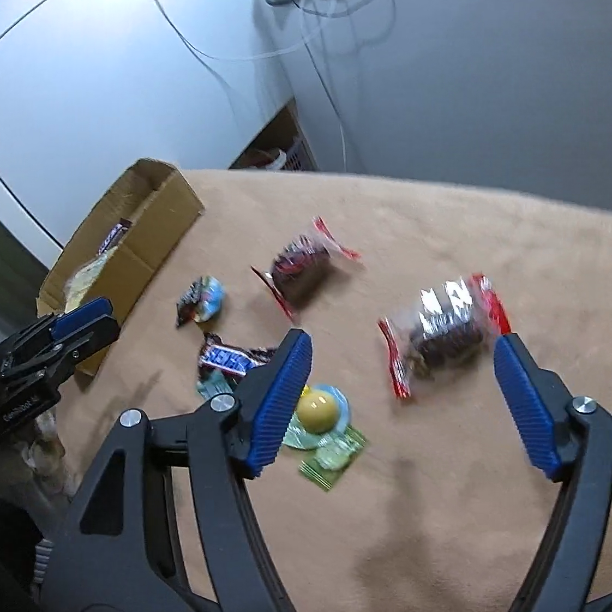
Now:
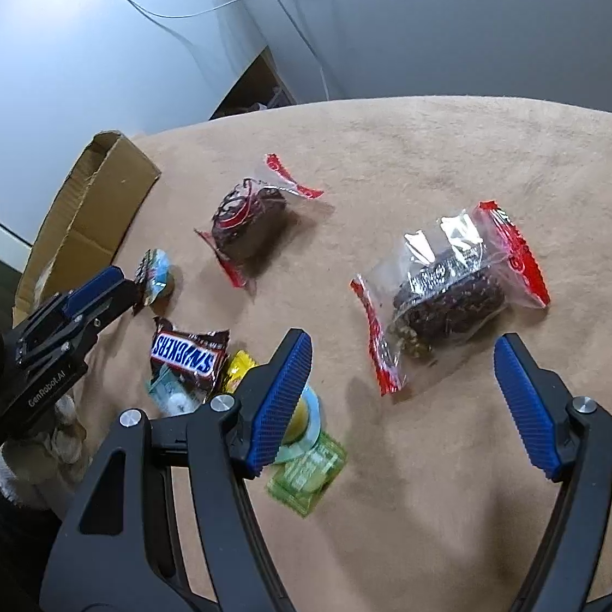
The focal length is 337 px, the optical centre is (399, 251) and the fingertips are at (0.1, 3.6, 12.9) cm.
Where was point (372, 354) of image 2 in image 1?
[391, 371]
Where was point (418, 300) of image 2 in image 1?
[428, 337]
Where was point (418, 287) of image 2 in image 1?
[428, 328]
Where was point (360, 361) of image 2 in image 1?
[381, 376]
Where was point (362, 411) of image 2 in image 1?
[380, 411]
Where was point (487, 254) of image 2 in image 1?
[474, 310]
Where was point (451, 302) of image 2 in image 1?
[449, 339]
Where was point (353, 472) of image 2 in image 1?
[369, 455]
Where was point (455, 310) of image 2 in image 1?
[451, 344]
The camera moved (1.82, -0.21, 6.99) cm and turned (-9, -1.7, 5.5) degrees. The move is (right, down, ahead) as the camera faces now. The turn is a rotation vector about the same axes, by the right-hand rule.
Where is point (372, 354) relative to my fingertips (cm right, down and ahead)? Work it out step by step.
Match in image 1: (391, 371)
Lens distortion: too large to triangulate
Depth ≈ 13.9 cm
Right of the camera ≈ -1.2 cm
Down from the camera ≈ 4.4 cm
From the fingertips = (right, down, depth) - fingertips = (-1.2, 4.4, 13.9) - (0.1, 3.6, 12.9) = (-1.3, 0.8, 1.0) cm
Between the fingers? maybe
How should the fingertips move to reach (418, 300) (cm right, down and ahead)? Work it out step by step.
Match in image 1: (428, 337)
Lens distortion: small
Corrected for the turn = (428, 337) rotated by (9, 1.7, -5.5) degrees = (443, 279)
Shift in x = 443 - 418 = 25 px
Pixels from centre = 443 - 399 = 44 px
Depth = (focal length * move right - pixels from centre * move ahead) / shift = (337 * 1.82 - 44 * 6.99) / 25 = (613.34 - 307.56) / 25 = 305.78 / 25 = 12.2 cm
Right of the camera = (x - centre x) * depth / focal length = (418 - 399) * 12.2 / 337 = 0.7 cm
Down from the camera = (y - centre y) * depth / focal length = (300 - 251) * 12.2 / 337 = 1.8 cm
From the fingertips = (right, down, depth) - fingertips = (0.7, 1.8, 12.2) - (0.1, 3.6, 12.9) = (0.6, -1.8, -0.7) cm
Between the fingers? no
